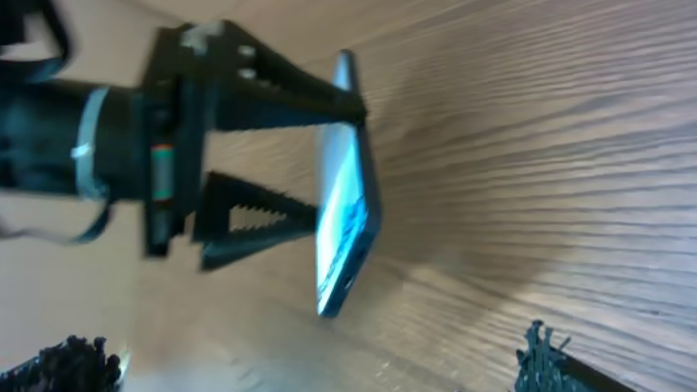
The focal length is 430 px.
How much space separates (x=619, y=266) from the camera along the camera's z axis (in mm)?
240

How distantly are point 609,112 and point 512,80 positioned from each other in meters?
0.071

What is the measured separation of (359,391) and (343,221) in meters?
0.226

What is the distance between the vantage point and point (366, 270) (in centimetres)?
38.0

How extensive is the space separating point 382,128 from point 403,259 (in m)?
0.125

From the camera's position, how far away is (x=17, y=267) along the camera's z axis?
2.477 feet

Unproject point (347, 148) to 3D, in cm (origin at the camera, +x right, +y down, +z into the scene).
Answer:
(-0.1, -2.3, 20.9)

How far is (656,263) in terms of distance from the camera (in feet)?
0.750

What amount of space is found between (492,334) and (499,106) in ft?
0.513

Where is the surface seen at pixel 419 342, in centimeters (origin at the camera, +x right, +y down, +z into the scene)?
(5.2, 10.9, 32.4)

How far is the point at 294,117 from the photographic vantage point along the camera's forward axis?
0.611 ft

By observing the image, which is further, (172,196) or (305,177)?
(305,177)

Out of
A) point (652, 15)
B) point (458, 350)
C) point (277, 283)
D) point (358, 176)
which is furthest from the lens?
point (277, 283)

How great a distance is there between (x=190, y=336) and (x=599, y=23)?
1.997ft

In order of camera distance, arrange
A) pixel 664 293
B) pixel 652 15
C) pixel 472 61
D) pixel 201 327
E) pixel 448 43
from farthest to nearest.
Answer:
pixel 201 327
pixel 448 43
pixel 472 61
pixel 652 15
pixel 664 293

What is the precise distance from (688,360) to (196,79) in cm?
25.5

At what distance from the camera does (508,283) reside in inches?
11.15

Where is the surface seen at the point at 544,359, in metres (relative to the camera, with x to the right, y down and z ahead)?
(0.040, 0.033, 0.090)

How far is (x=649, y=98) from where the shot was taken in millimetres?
247

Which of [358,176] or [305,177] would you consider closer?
[358,176]

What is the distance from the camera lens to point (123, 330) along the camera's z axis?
87.0cm

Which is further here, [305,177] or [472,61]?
[305,177]

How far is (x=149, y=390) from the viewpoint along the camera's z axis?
71.1 cm
